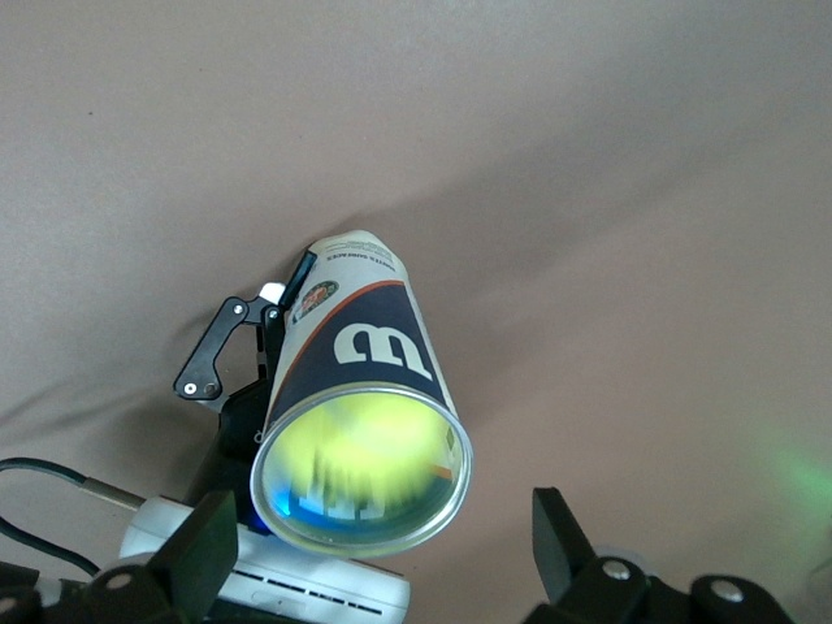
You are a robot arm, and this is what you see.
how far is the yellow-green tennis ball at x=358, y=462 off the gripper centerline, left or right in centimetres? Round it. Reply in plain English. In the left-right direction, the yellow-green tennis ball at x=358, y=462 is displaced from the claw by 1 cm left.
From the gripper's perspective, how far above or below its aim is the tall tennis ball can at x=364, y=345 in centimetres? Round it. Reply in plain English. In the gripper frame, the vertical correction needed to align with the tall tennis ball can at x=364, y=345 is 5 cm up.
